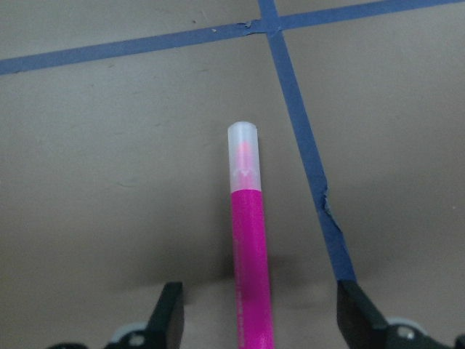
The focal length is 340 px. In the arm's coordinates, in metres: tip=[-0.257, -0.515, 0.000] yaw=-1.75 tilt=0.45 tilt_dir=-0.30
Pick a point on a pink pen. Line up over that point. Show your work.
Pink pen: pixel (251, 246)
Spot straight below the gripper: (258, 296)
Gap right in the image ≈ -0.004 m
Gap up in the image ≈ 0.022 m
Image right, in the arm's axes = (cos(yaw), sin(yaw)) = (cos(-1.75), sin(-1.75)) = (-0.178, -0.984)
Image up, in the arm's axes = (-sin(yaw), cos(yaw)) = (0.984, -0.178)
Move = gap right · image right + gap up · image up = -0.004 · (-0.178, -0.984) + 0.022 · (0.984, -0.178) = (0.022, 0.000) m
Goal = tip + move = (-0.257, -0.515) + (0.022, 0.000) = (-0.235, -0.515) m
Length of the move = √(0.022² + 0.000²) = 0.022 m
Lined up to begin with (within 0.02 m)? 0.022 ≥ 0.02, so no
